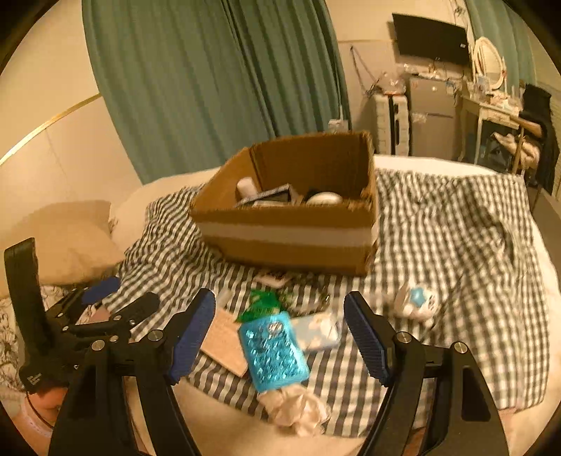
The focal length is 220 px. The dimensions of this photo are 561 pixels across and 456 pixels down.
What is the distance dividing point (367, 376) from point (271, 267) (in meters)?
0.23

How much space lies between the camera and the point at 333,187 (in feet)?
1.50

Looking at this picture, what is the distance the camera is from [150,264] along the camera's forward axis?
0.40m

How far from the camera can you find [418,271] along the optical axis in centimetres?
29.1

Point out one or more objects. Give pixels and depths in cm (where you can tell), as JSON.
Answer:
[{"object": "blue star", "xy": [416, 302], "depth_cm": 21.9}, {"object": "teal glittery case", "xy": [272, 351], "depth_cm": 24.3}, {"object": "green packet", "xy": [263, 305], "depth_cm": 30.6}, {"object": "crumpled white tissue", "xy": [298, 407], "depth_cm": 17.1}, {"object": "cardboard box", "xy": [291, 239], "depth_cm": 28.4}, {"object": "tape roll", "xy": [324, 198]}]

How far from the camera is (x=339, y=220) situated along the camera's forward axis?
0.783ft

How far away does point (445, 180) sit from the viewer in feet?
1.25

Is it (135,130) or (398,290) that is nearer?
(398,290)

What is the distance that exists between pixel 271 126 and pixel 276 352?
2.31m

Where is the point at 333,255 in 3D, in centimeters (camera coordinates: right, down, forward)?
(7.2, 2.7, 28.5)

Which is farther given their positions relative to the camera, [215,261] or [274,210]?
[215,261]

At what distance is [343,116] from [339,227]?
2.05m

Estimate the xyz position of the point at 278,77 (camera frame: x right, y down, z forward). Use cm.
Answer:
(-2.0, -158.2, 175.0)

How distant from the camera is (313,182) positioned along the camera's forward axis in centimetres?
46.8

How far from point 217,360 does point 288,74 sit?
229.0 cm

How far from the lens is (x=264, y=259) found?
33.9 cm

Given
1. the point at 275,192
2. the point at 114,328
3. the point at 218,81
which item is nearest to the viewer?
the point at 114,328

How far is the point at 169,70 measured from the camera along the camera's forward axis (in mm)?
925
